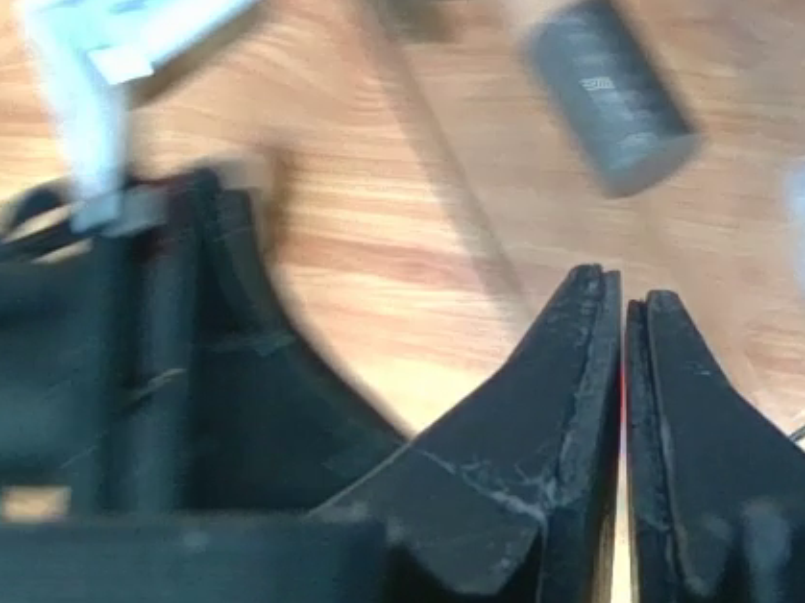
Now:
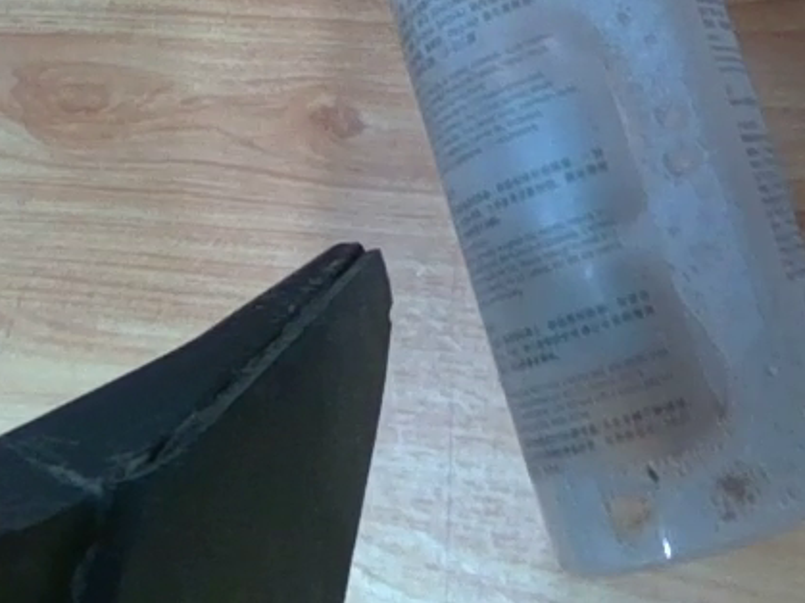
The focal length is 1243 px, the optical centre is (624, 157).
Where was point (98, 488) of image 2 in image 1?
on the gripper
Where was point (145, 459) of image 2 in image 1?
on the gripper
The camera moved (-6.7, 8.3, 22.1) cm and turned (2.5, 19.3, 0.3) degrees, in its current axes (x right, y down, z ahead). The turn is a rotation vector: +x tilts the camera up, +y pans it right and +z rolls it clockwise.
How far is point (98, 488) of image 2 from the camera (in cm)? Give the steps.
Match in image 1: it moves with the camera, so can't triangulate
Depth: about 8.1 cm
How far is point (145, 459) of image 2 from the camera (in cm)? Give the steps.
Match in image 1: it moves with the camera, so can't triangulate
Depth: about 8.8 cm
